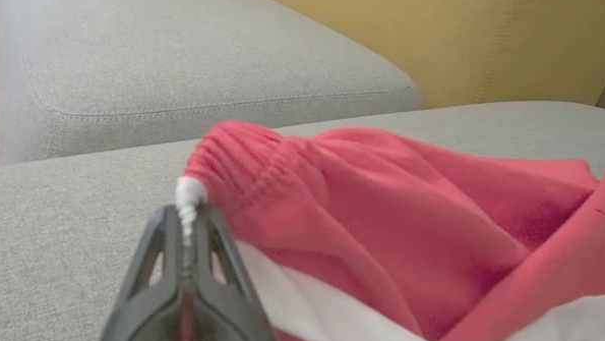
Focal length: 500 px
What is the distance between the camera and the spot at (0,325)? Around 7.8 in
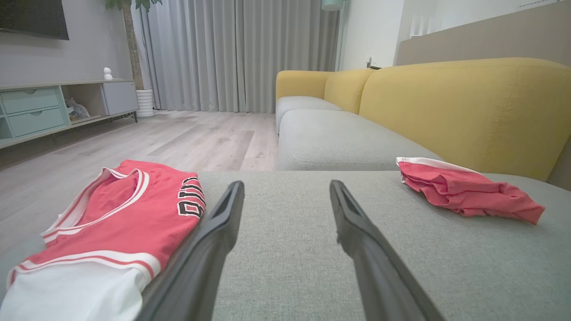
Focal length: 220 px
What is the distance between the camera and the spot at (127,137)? Around 80.6 in
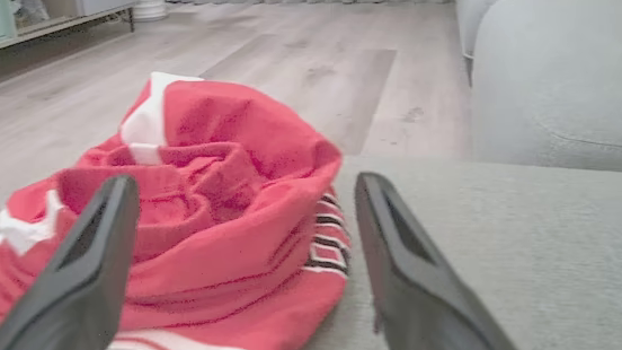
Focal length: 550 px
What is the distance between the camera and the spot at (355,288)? Around 12.1 in
